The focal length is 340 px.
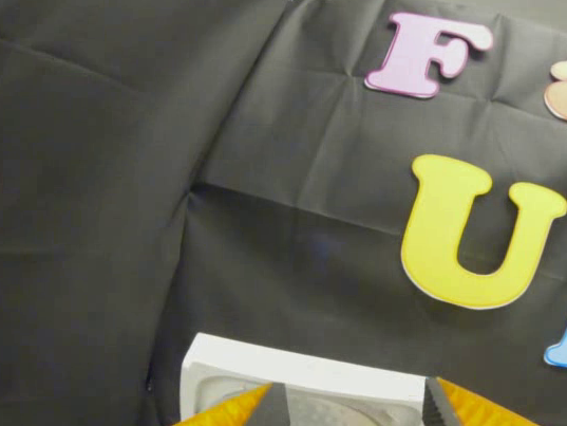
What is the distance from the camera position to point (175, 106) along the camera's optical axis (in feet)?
2.676

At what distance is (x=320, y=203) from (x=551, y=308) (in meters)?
0.607

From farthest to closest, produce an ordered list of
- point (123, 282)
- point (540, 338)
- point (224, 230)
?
point (224, 230)
point (123, 282)
point (540, 338)

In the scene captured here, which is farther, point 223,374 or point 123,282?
point 123,282

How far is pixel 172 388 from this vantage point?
0.815 metres

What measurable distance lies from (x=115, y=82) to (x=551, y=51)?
45.25 inches

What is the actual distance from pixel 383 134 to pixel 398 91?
16.3cm

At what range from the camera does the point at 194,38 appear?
0.795m

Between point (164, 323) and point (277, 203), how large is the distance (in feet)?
1.619

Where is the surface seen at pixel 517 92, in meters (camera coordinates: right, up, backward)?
(0.580, 0.382, -0.675)

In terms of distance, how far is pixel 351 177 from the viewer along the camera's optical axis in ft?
2.600

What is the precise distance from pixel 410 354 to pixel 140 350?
2.255 feet

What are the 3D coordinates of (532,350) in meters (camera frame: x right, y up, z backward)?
(0.526, -0.335, -0.524)

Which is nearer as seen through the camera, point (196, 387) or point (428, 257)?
point (196, 387)

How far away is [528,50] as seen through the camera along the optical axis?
68.5 cm

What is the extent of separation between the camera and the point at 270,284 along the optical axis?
2.621 ft

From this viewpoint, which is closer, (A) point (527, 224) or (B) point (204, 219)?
(A) point (527, 224)

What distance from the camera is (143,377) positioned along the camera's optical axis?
784mm

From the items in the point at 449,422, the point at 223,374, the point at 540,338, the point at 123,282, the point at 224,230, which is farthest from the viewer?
the point at 224,230

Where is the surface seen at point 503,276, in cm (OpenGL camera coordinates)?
(45.4, -14.6, -58.5)

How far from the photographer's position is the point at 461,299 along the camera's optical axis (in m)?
0.615

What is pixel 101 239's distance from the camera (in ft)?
2.254

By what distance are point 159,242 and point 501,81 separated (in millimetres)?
1016
